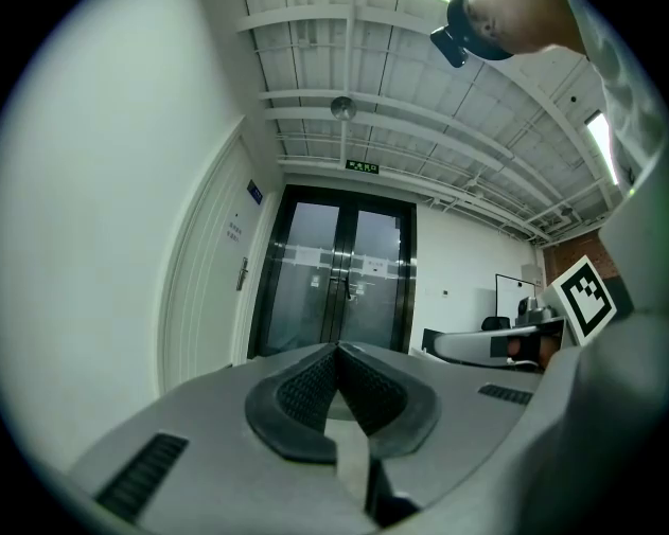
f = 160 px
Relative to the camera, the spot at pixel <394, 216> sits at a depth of 2.15 metres.
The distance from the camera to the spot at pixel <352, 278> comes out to 1.97 metres.
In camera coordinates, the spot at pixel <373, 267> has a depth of 2.00 metres.
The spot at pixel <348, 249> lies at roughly 2.04 metres from the camera.
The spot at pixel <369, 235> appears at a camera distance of 2.08 metres.
